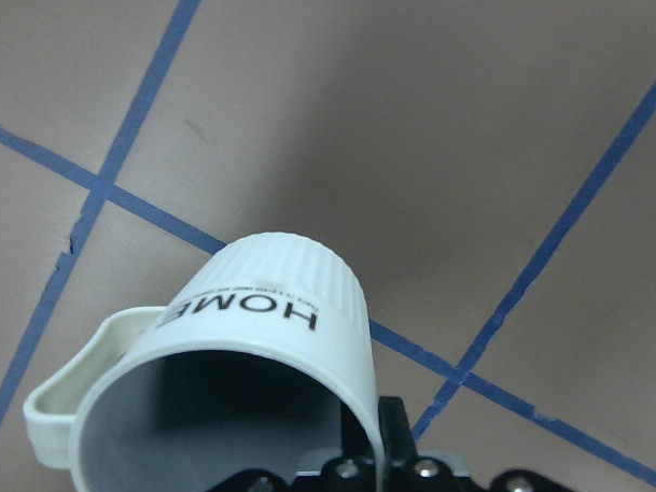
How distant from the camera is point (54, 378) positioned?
0.160 metres

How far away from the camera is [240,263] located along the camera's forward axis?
0.581 ft

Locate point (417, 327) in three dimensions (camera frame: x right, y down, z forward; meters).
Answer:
(0.055, 0.051, 0.309)

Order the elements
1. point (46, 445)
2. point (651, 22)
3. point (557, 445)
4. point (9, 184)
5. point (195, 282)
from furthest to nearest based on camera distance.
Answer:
point (557, 445) > point (9, 184) > point (651, 22) > point (195, 282) > point (46, 445)

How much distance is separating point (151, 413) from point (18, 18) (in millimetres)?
232

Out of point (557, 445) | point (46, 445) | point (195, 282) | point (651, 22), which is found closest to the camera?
point (46, 445)

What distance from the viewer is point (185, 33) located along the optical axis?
27.4 cm

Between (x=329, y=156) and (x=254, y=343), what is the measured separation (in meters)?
0.177

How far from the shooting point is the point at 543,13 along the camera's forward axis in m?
0.269

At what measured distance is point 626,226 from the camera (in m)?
0.294

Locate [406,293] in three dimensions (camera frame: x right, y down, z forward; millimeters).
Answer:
(48, 29, 304)

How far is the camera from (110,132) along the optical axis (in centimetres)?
28.6

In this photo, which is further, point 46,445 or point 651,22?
point 651,22

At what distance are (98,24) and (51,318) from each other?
176mm

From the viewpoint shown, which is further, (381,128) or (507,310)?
(507,310)

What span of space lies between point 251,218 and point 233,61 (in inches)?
3.43

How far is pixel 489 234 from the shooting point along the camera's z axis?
0.970 feet

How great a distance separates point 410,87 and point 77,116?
18.9 centimetres

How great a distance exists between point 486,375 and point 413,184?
0.429 feet

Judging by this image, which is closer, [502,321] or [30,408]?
[30,408]

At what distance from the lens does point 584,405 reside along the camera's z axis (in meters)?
0.319

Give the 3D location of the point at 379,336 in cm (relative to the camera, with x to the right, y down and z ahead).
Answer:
(3.2, 5.6, 31.0)

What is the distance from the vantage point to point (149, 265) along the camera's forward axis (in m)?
0.302
